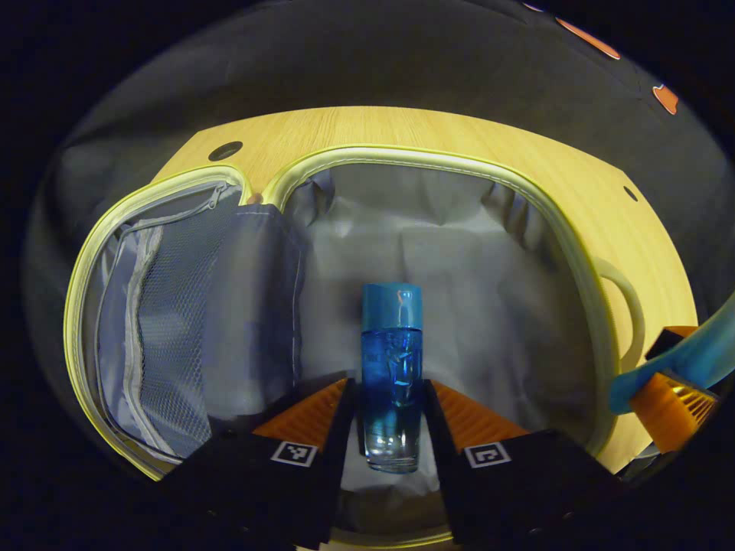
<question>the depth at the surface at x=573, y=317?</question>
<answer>13.0 cm</answer>
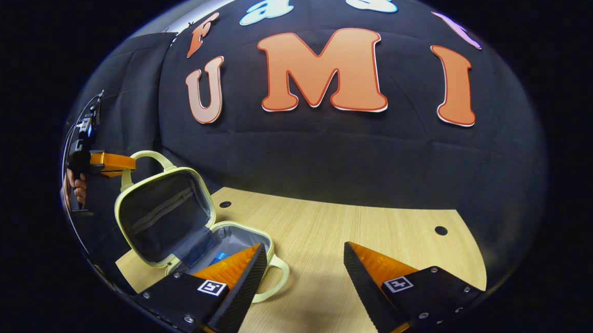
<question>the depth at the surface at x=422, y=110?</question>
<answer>32.3 cm</answer>
